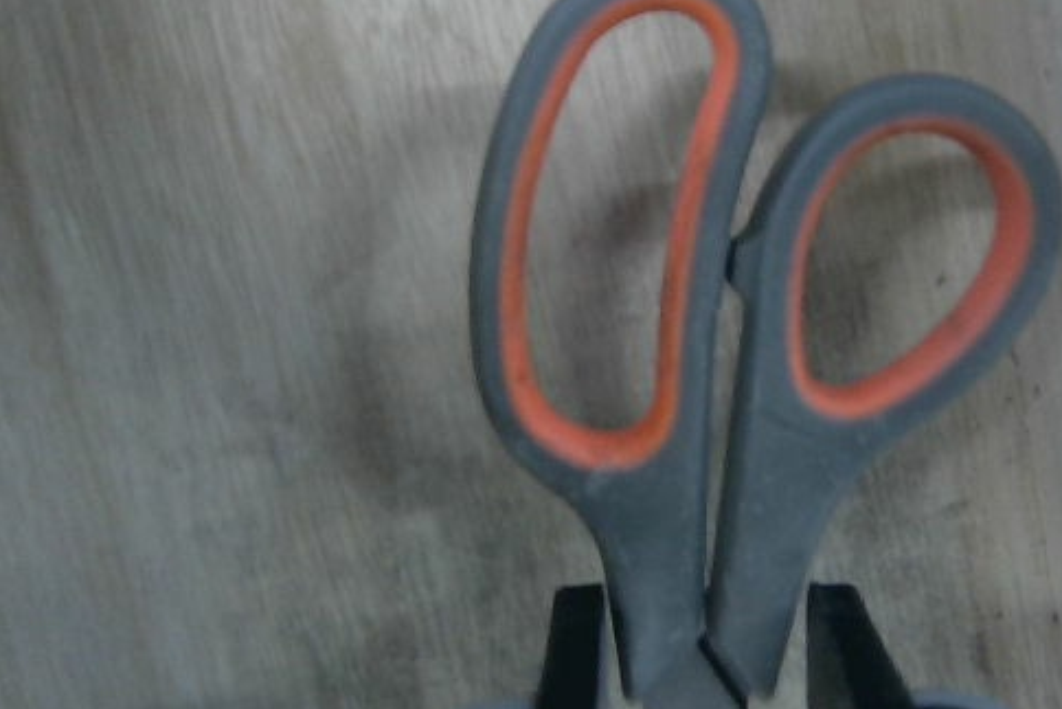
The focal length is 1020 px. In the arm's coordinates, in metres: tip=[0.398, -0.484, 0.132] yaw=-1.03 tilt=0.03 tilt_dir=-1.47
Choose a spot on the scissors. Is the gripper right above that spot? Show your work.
Scissors: pixel (701, 648)
Going straight down, the gripper lands at: (705, 645)
Offset right in the image ≈ -0.002 m
Offset up in the image ≈ 0.008 m
Image right, in the arm's axes = (cos(yaw), sin(yaw)) = (cos(-1.03), sin(-1.03)) = (0.515, -0.857)
Image up, in the arm's axes = (-sin(yaw), cos(yaw)) = (0.857, 0.515)
Move = offset right × image right + offset up × image up = -0.002 × (0.515, -0.857) + 0.008 × (0.857, 0.515) = (0.006, 0.006) m
Target = tip + move = (0.398, -0.484) + (0.006, 0.006) = (0.404, -0.478) m
Distance to move = √(0.006² + 0.006²) = 0.008 m
Lined up (within 0.02 m)? 0.008 < 0.02, so yes
